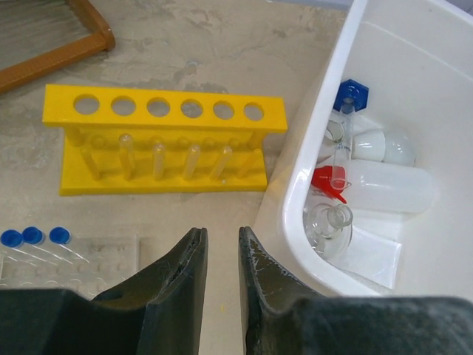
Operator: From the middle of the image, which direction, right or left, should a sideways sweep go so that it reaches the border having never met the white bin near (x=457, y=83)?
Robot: left
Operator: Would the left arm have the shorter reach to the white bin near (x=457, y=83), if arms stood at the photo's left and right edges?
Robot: no
